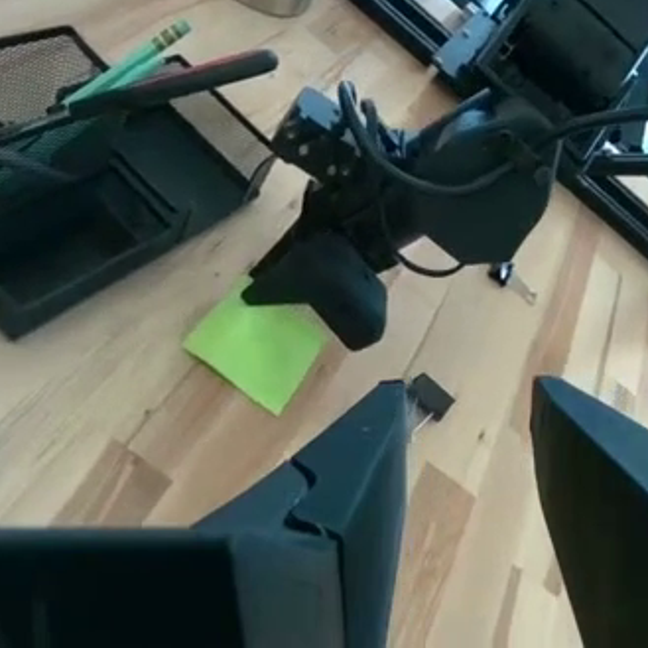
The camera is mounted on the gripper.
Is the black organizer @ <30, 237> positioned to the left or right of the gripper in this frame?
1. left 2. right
1
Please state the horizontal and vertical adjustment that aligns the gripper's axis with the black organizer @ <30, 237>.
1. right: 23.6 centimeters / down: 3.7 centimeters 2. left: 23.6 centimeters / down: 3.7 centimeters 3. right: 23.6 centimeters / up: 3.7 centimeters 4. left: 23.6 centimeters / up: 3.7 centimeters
2
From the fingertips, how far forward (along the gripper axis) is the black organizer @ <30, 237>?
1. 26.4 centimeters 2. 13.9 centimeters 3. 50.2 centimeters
1
